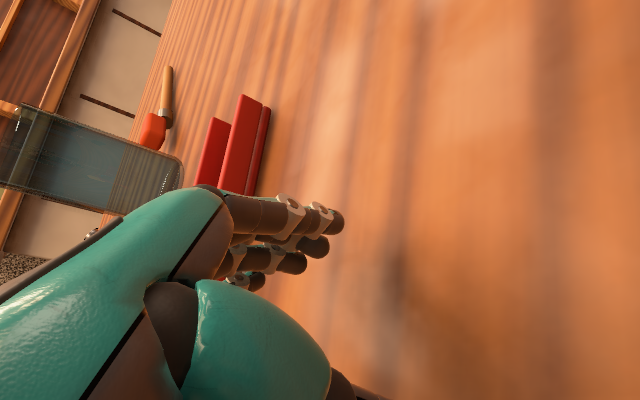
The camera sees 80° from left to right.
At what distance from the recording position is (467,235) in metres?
0.12

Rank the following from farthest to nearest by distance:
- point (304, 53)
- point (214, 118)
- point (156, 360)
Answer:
point (214, 118), point (304, 53), point (156, 360)

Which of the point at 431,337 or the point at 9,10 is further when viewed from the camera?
the point at 9,10

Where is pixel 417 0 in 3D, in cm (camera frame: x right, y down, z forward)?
(4.7, -9.5, 18.1)

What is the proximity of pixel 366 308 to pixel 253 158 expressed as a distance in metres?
0.15

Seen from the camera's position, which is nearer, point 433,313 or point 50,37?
point 433,313

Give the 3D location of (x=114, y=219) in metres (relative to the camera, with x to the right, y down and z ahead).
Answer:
(-0.038, 0.004, 0.069)

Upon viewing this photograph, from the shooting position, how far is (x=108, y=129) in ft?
7.18

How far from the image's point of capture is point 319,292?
174mm

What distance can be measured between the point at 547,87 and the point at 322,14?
0.18 meters

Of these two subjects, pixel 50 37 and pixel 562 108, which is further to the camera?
pixel 50 37

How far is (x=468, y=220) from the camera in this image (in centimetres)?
12.5

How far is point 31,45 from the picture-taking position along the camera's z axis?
249.9 centimetres

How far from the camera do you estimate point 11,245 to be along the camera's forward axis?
1.84 meters

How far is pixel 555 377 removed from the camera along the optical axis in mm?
94

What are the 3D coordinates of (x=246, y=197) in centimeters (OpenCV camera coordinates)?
(-1.9, -0.1, 9.8)

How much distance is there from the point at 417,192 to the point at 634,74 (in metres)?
0.07

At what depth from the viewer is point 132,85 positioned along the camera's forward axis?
2.31 m

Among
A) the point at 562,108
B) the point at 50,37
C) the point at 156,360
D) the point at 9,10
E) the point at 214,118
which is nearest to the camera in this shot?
the point at 156,360

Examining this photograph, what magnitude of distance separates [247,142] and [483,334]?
19.3 centimetres

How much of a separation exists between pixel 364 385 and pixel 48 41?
10.679 feet

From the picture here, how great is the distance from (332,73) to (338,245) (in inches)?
4.26

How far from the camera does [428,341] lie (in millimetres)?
124
